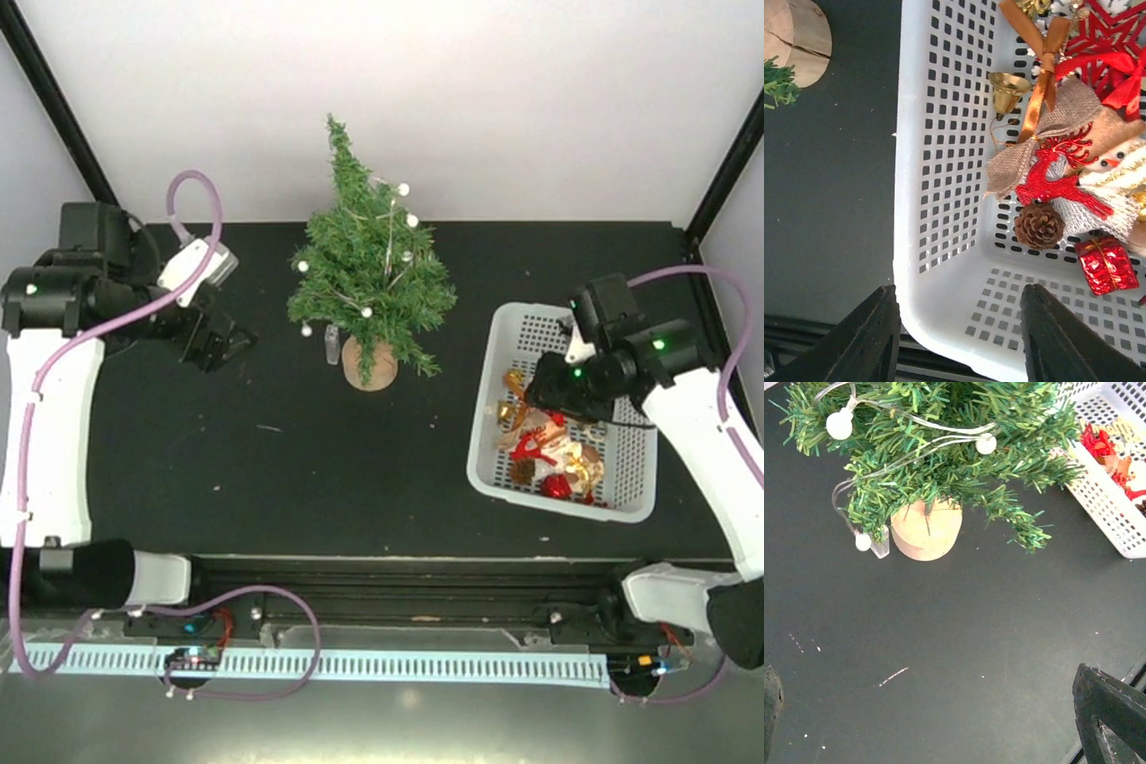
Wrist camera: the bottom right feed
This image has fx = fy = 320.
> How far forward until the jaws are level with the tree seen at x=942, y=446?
about 6.4 inches
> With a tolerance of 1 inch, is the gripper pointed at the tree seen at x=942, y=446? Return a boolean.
false
